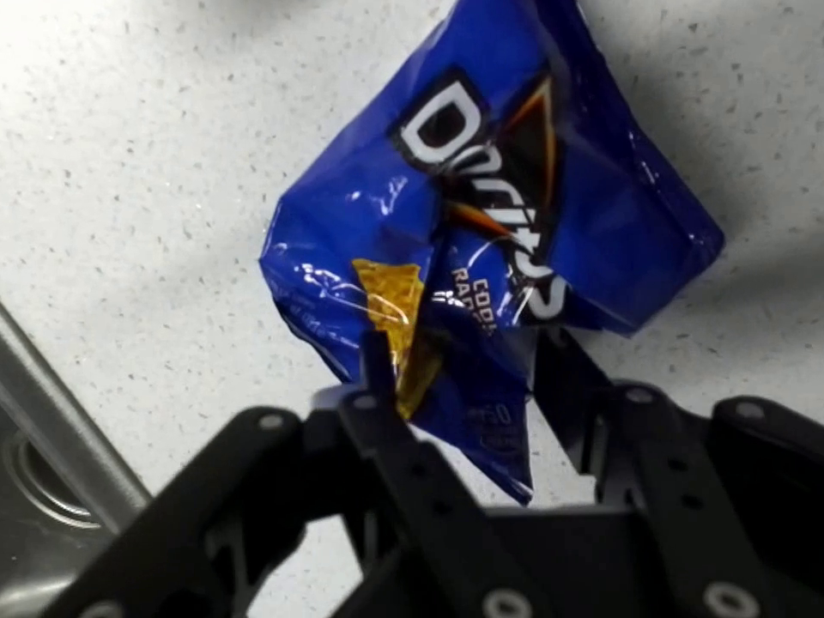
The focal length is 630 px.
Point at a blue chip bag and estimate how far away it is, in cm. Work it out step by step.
Pixel: (492, 215)
Edges: (359, 114), (637, 329)
Size in pixels = √((637 - 359)² + (329 - 114)²) = 351 px
Real size ≈ 9.9 cm
Distance = focal length · real size / size in pixels = 630 · 9.9 / 351 = 17.8 cm
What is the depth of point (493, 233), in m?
0.18
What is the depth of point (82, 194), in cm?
25.0
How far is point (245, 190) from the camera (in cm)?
23.4
